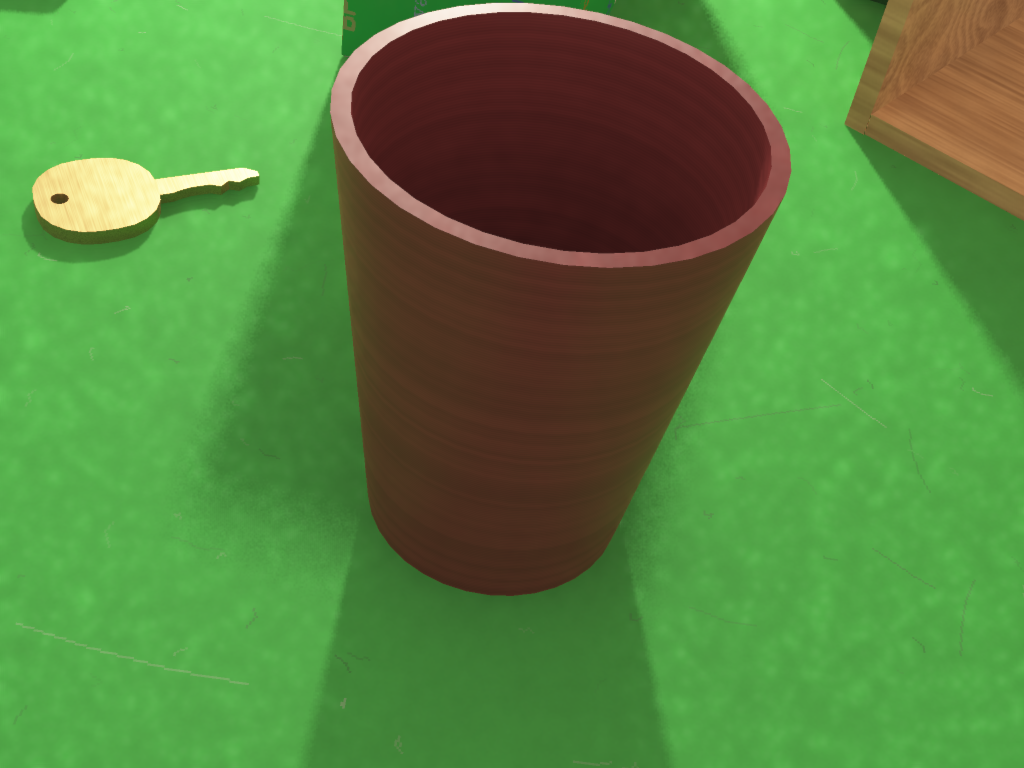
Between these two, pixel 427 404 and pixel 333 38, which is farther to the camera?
pixel 333 38

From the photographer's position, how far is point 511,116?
0.775 feet

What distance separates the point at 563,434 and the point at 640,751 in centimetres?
5.9

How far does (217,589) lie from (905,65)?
244mm

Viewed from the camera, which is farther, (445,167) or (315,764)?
(445,167)

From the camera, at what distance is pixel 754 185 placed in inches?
8.21

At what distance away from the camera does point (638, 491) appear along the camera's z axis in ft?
0.879

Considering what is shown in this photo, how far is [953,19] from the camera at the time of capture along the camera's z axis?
1.250 ft

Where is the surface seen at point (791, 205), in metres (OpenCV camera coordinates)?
(0.073, -0.046, 0.347)

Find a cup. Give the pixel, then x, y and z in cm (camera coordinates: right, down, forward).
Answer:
(516, 336), at (0.1, -0.7, 18.9)

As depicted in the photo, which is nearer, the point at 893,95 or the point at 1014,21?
the point at 893,95

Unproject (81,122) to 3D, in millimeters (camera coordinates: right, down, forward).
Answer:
(-107, -65, 332)

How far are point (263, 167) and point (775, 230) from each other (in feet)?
0.423

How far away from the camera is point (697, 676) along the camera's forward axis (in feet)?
0.780

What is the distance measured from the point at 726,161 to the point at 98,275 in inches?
5.74

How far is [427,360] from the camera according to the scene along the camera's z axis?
0.659 feet

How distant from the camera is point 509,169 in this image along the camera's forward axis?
0.796ft

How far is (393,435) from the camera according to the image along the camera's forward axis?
0.729ft
